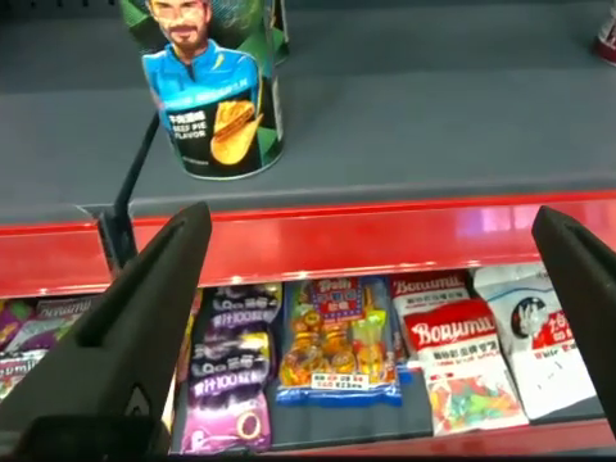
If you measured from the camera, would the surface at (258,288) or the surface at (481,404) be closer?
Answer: The surface at (481,404)
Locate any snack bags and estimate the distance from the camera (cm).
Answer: (357,359), 55 cm
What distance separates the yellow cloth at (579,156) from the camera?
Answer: There isn't a yellow cloth in this view.
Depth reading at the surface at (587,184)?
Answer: 22 cm
